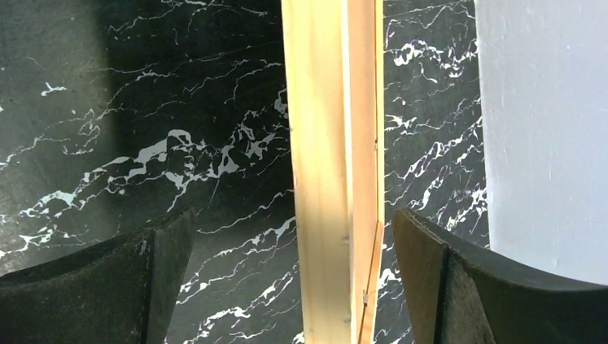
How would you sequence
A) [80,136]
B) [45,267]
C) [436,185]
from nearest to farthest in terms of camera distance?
[45,267]
[80,136]
[436,185]

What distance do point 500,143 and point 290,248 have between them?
0.433m

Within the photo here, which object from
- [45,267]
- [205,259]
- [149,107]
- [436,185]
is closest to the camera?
[45,267]

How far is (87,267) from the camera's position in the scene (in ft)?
0.266

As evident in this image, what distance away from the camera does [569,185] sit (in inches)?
21.51

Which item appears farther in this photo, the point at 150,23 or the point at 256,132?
the point at 256,132

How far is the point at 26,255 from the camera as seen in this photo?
0.875ft

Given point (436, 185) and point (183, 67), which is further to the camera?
point (436, 185)

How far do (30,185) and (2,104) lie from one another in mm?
59

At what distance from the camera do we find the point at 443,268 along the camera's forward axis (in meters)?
0.093

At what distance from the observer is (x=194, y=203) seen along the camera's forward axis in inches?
13.18

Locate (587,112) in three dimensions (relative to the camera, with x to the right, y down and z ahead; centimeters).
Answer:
(40.4, -8.5, 48.9)

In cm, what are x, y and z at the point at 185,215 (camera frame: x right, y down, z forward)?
(-4.5, 1.7, 13.5)

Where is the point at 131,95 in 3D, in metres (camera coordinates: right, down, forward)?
(-0.141, -0.063, 0.290)

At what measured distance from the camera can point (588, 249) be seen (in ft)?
1.844

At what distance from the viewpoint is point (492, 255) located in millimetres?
89

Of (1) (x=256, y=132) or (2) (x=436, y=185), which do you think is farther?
(2) (x=436, y=185)

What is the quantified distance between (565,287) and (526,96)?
0.584 metres

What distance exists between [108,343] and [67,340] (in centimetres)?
1.6

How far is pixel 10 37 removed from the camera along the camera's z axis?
0.243 metres

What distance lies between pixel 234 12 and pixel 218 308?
294mm

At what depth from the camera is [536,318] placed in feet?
0.184

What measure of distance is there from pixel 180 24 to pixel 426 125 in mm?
362
